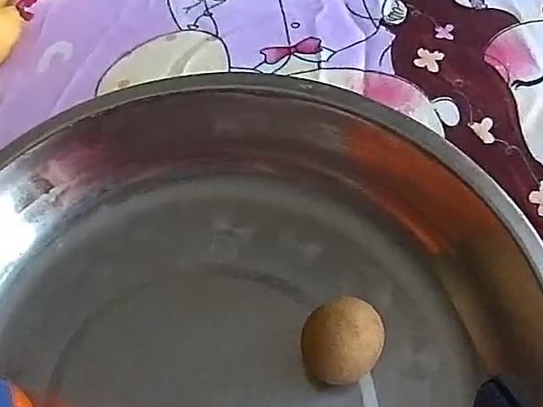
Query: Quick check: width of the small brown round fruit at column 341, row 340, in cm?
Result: 2.5 cm
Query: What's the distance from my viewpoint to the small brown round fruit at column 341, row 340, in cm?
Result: 15.4 cm
